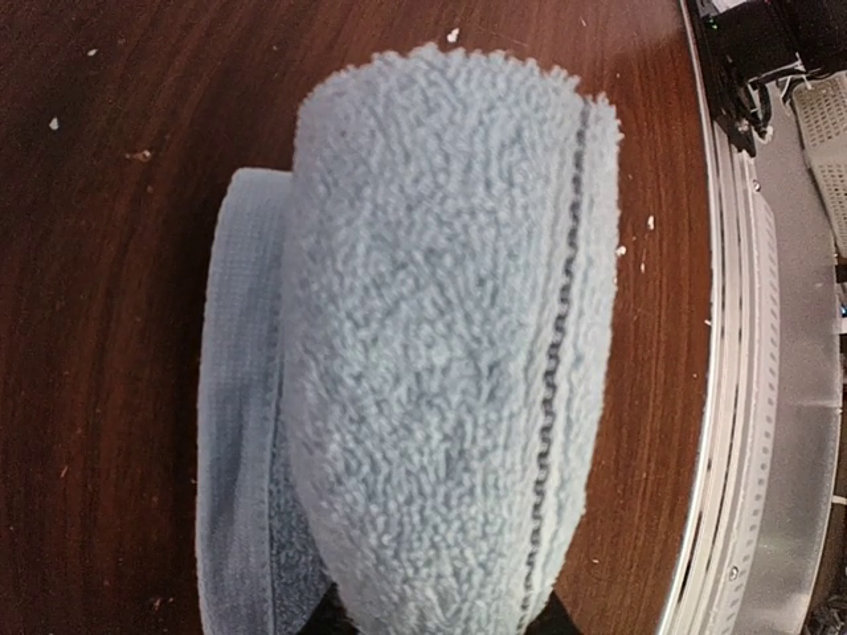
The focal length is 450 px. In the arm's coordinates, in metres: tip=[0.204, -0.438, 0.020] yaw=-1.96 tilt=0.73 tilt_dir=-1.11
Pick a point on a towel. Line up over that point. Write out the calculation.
Towel: at (451, 212)
Where the gripper would land: (406, 539)
Error right in the picture ≈ -0.023 m, after correcting for the viewing angle (in raw pixels, the point is right of the landing spot)
Error up in the picture ≈ 0.062 m
Picture right, in the arm's axes = (cos(yaw), sin(yaw)) = (cos(-1.96), sin(-1.96)) = (-0.379, -0.925)
Picture up, in the arm's axes = (-sin(yaw), cos(yaw)) = (0.925, -0.379)
Move = error right · picture right + error up · picture up = -0.023 · (-0.379, -0.925) + 0.062 · (0.925, -0.379) = (0.066, -0.002) m
Target = tip + move = (0.204, -0.438) + (0.066, -0.002) = (0.270, -0.440) m
Distance to move = √(0.066² + (-0.002)²) = 0.066 m
Lined up to begin with (within 0.02 m)? 0.066 ≥ 0.02, so no
